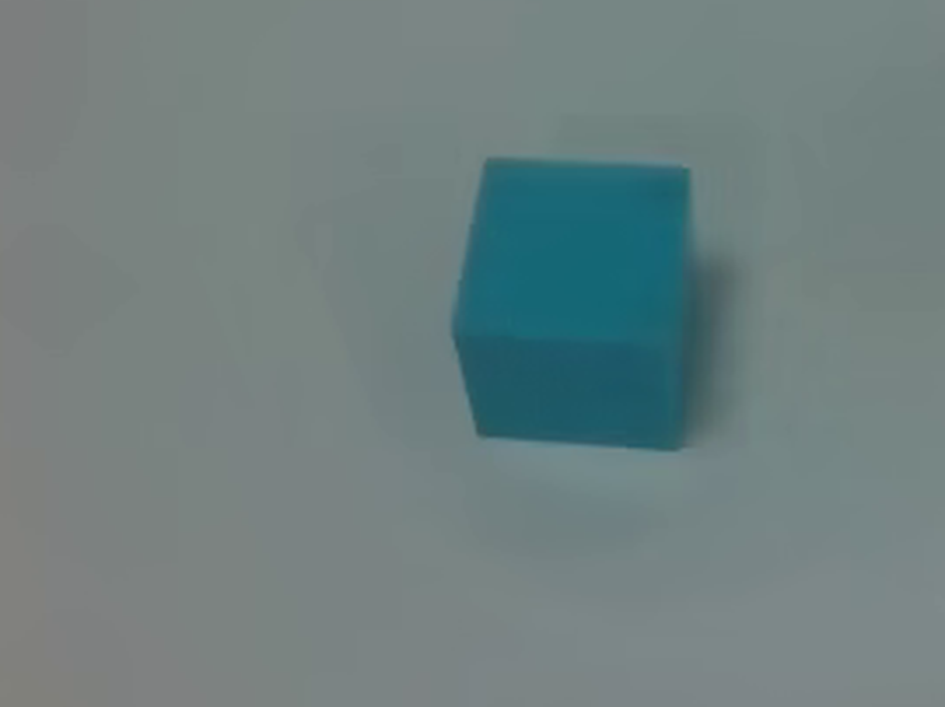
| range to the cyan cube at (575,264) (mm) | 390 |
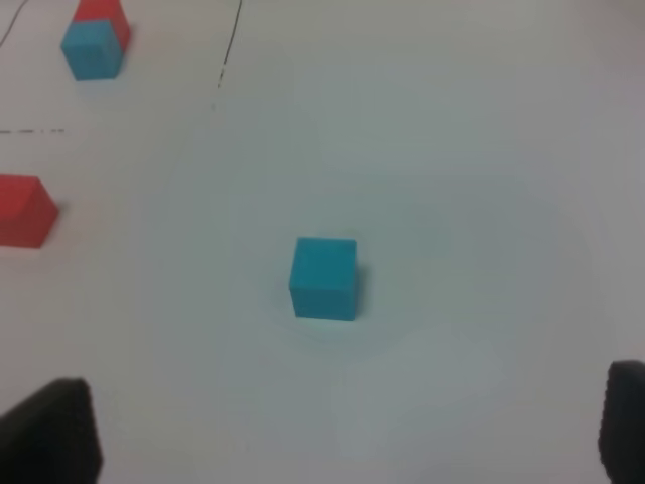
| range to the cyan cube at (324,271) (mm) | 391 |
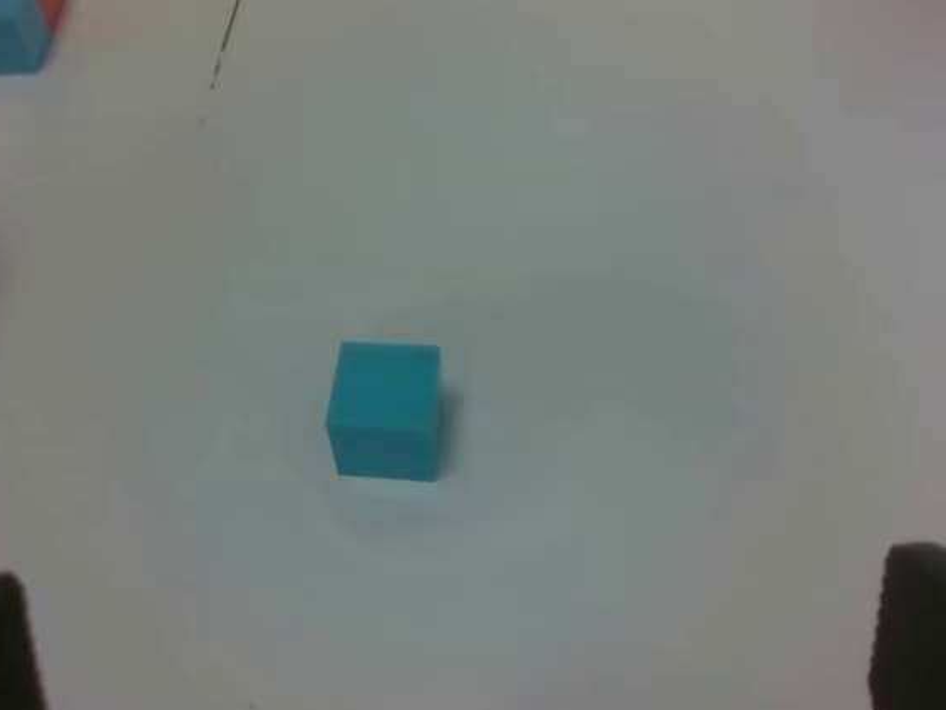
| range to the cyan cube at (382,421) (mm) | 382 |
